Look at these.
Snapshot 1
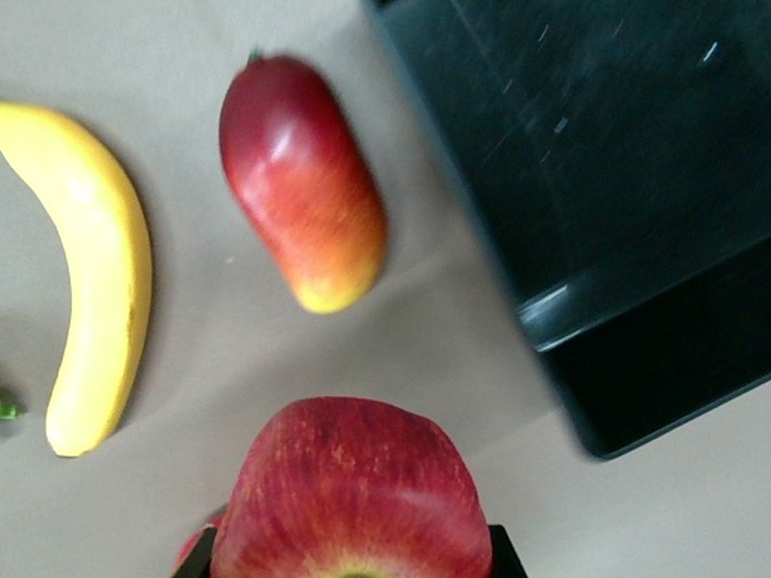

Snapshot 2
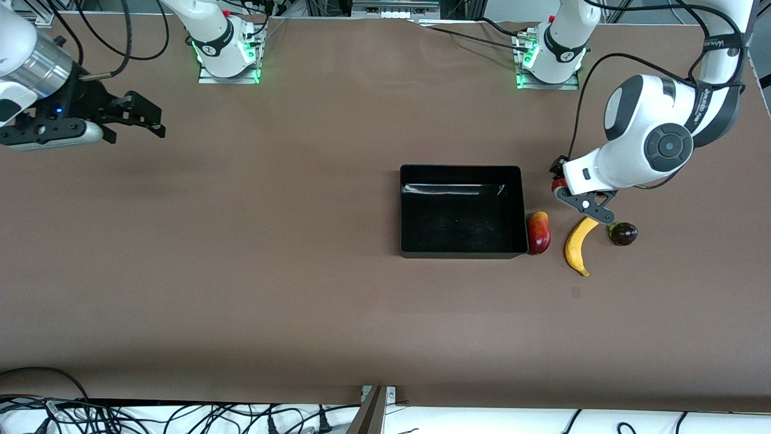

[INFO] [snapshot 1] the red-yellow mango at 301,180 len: 11.5 cm
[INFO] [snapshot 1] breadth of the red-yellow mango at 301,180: 5.9 cm
